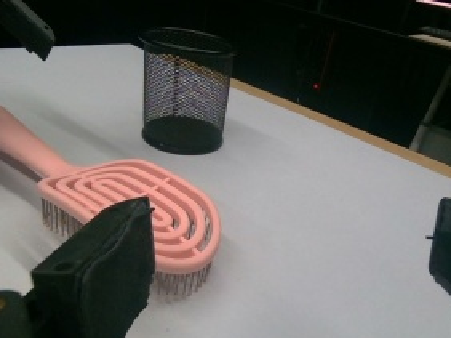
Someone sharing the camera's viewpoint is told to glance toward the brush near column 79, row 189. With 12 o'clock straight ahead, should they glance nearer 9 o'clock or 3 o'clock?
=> 9 o'clock
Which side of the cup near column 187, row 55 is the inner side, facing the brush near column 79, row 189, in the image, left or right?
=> left
